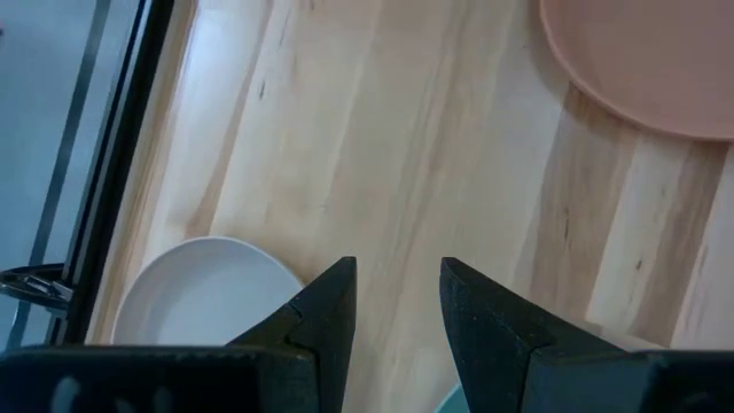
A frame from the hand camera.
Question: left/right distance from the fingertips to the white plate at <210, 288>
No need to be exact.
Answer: 13 centimetres left, roughly.

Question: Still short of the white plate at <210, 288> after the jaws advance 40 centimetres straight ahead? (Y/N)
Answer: N

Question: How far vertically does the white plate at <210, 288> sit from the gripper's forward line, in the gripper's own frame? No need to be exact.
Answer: I'd say 10 centimetres down.

